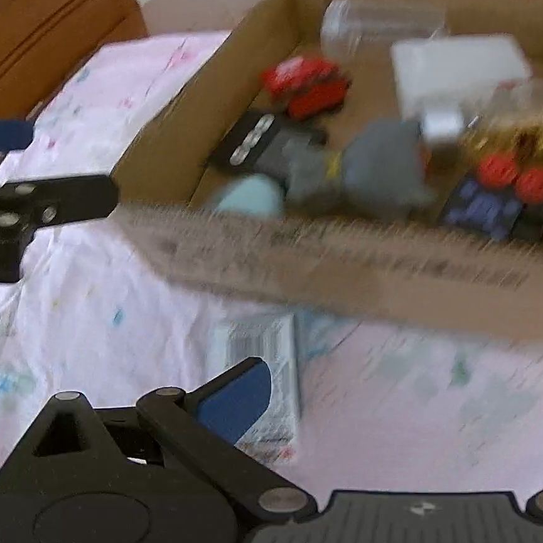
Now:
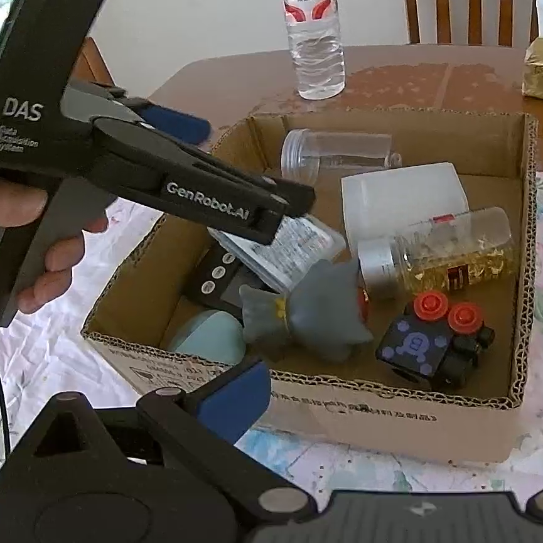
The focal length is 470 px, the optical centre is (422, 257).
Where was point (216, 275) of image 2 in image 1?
[249, 142]
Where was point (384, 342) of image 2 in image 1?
[448, 205]
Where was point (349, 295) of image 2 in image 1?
[409, 156]
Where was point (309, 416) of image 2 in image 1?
[368, 283]
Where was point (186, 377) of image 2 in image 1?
[223, 239]
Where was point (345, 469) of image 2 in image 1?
[396, 352]
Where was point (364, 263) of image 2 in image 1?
[424, 125]
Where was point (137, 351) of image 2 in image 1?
[163, 212]
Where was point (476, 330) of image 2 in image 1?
out of view
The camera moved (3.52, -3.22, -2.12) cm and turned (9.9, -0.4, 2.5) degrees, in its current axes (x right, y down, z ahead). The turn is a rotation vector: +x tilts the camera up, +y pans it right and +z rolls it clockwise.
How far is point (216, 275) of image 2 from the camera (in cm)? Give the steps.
Same point in image 1: (249, 142)
Lens distortion: too large to triangulate
Depth by eye ≈ 31.3 cm
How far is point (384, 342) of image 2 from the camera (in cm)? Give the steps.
Same point in image 1: (448, 205)
Lens distortion: small
Corrected for the turn = (448, 205) rotated by (-9.9, 0.4, -2.5) degrees = (451, 285)
Disparity in x = 451 - 384 = 67 px
Pixels from centre = 451 - 422 = 29 px
Depth = (focal length × move right - pixels from centre × move ahead) / disparity = (470 × 3.52 - 29 × (-2.12)) / 67 = (1654.4 - (-61.48)) / 67 = 1715.88 / 67 = 25.6 cm
